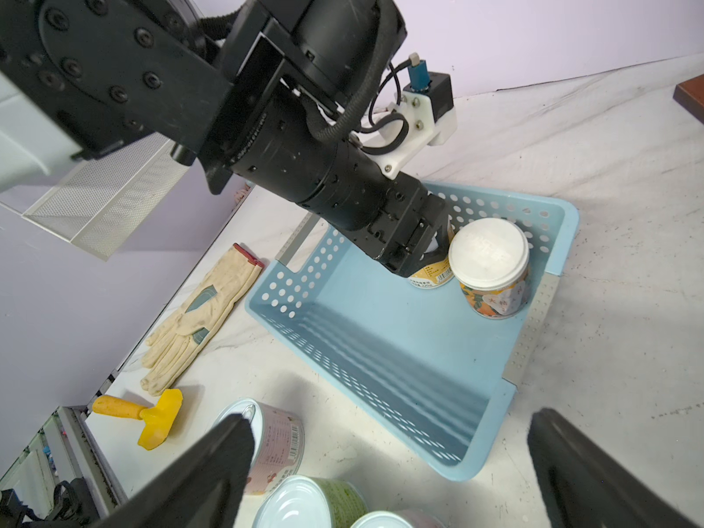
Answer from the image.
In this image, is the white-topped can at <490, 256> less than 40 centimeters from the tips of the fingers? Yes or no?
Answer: Yes
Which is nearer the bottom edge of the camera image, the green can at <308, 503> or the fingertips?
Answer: The green can at <308, 503> is closer to the bottom edge than the fingertips.
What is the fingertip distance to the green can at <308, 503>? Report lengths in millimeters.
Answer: The gap between the jaw tips and the green can at <308, 503> is about 189 millimeters.
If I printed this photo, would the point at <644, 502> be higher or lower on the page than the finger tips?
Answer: The point at <644, 502> is lower in the photo.
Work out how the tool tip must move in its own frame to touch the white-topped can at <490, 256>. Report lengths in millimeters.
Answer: The TCP reaches the white-topped can at <490, 256> after a tool-frame translation of 85 millimeters right, 23 millimeters down and 163 millimeters forward.
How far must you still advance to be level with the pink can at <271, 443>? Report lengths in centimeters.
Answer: In the pointing direction, the distance still to close between the jaws and the pink can at <271, 443> is 11.4 centimeters.
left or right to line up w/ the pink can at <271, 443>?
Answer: To grasp the pink can at <271, 443>, the jaws have to slide left.
